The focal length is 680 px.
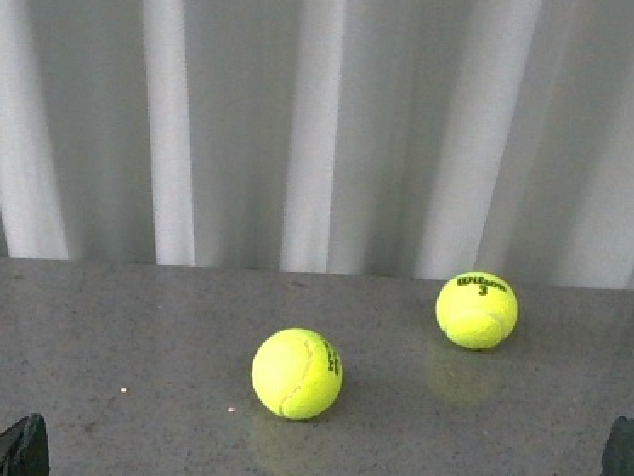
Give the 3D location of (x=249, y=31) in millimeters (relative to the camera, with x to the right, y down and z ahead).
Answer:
(-62, -184, 625)

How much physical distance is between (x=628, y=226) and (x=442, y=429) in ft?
1.10

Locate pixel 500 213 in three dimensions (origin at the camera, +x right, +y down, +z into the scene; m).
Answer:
(0.182, -0.023, 0.703)

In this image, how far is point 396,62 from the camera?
63.9cm

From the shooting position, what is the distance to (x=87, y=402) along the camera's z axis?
0.50 meters

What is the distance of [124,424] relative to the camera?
0.48 m

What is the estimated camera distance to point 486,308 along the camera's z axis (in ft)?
1.94

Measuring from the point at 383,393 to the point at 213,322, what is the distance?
0.17 m

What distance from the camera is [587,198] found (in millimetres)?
721

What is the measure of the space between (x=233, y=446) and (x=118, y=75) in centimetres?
37.1

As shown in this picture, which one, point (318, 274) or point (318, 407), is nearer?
point (318, 407)

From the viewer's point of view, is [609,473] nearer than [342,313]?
Yes

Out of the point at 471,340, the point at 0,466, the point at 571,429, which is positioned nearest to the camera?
the point at 0,466

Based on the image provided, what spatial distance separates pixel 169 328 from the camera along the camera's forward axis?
1.984ft

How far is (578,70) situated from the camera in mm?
659

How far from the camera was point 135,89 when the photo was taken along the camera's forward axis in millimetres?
645

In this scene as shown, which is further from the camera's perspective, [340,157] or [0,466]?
[340,157]

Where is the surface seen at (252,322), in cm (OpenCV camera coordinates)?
(-6.1, 7.9, 63.1)

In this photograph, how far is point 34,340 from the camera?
0.57m

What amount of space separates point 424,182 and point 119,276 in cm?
32.4

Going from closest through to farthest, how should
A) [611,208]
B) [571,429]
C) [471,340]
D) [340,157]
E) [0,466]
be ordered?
[0,466], [571,429], [471,340], [340,157], [611,208]

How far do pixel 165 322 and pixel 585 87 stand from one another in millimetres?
447

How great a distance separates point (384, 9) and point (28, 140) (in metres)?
0.35
